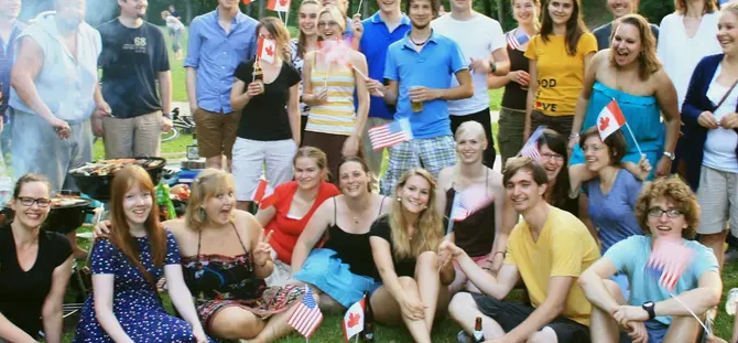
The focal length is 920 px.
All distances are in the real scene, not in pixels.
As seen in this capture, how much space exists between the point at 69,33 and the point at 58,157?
2.65 feet

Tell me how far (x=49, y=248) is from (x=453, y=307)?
6.64ft

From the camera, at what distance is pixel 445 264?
488 centimetres

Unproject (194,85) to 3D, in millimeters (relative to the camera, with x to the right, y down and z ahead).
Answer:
(-1266, -623, 6691)

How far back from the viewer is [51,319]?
4.42 metres

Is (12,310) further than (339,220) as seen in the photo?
No

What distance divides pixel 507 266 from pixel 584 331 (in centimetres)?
54

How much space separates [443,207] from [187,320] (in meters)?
1.55

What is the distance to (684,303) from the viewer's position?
3.94 metres

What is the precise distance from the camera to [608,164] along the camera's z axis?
5079 millimetres

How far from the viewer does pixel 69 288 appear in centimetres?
573

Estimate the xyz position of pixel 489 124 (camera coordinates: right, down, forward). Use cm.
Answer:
(86, -34, 658)

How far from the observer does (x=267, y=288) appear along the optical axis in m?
5.18

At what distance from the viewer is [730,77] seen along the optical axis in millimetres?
4883

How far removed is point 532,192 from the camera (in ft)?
14.8

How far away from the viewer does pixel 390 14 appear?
649 centimetres

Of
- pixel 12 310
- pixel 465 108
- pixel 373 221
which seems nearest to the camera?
pixel 12 310

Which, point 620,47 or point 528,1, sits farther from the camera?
point 528,1

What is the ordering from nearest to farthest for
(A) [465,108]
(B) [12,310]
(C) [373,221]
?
(B) [12,310]
(C) [373,221]
(A) [465,108]

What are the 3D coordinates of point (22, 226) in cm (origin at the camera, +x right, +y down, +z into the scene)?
(-163, 26, 436)

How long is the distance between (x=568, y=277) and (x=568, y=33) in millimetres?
2091

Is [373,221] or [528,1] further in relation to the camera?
[528,1]

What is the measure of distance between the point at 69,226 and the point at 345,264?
1.52 meters
